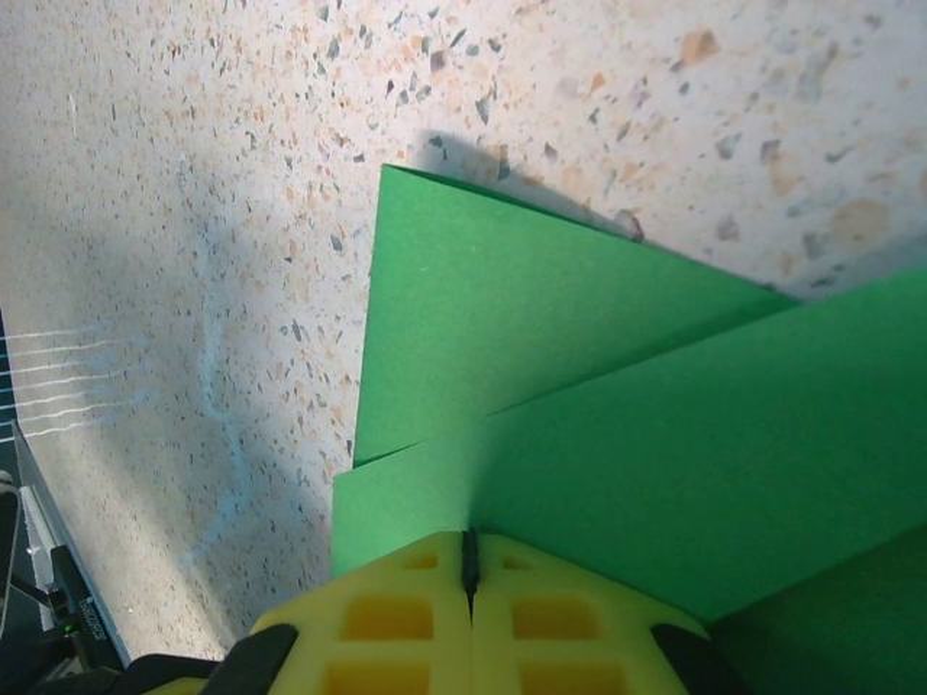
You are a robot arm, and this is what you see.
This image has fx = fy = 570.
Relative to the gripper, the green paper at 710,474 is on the right.
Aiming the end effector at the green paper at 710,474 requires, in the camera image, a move up.
